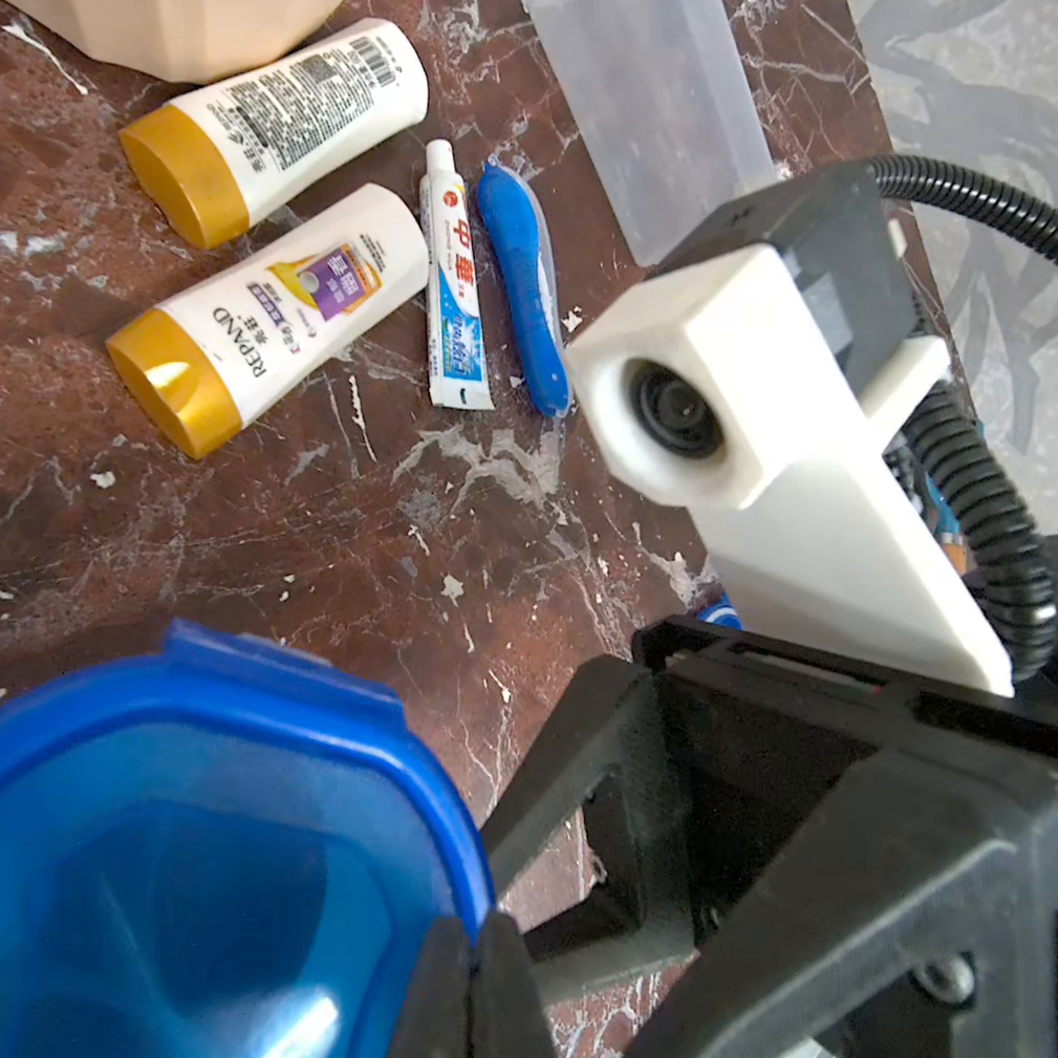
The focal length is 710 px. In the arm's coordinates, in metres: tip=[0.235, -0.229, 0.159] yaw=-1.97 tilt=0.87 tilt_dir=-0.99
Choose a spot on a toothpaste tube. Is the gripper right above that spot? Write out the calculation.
Toothpaste tube: at (457, 369)
Going straight down, the gripper lands at: (203, 822)
Gap right in the image ≈ 0.087 m
Gap up in the image ≈ 0.161 m
Image right, in the arm's axes = (cos(yaw), sin(yaw)) = (cos(-1.97), sin(-1.97)) = (-0.389, -0.921)
Image up, in the arm's axes = (-sin(yaw), cos(yaw)) = (0.921, -0.389)
Move = gap right · image right + gap up · image up = 0.087 · (-0.389, -0.921) + 0.161 · (0.921, -0.389) = (0.114, -0.143) m
Goal = tip + move = (0.235, -0.229) + (0.114, -0.143) = (0.349, -0.372) m
Distance to move = √(0.114² + (-0.143)²) = 0.183 m
Lined up (within 0.02 m)? 0.183 ≥ 0.02, so no
